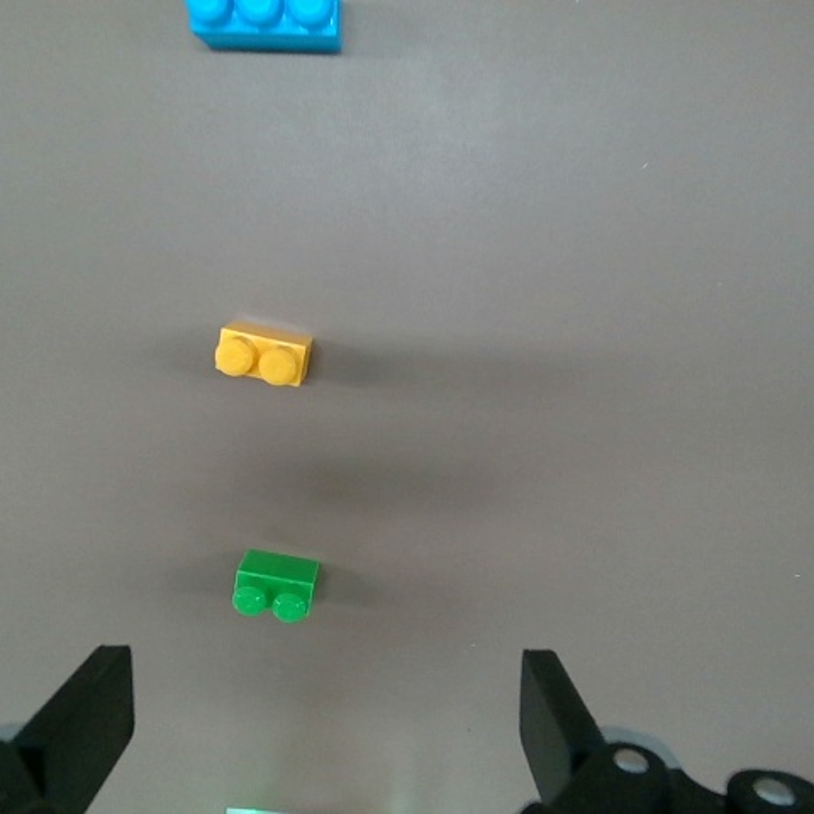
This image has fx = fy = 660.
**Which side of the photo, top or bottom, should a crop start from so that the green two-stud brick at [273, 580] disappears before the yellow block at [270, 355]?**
Bottom

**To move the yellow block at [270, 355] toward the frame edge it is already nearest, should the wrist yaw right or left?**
Right

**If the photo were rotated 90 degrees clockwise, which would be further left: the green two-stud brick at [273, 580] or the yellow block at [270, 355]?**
The green two-stud brick

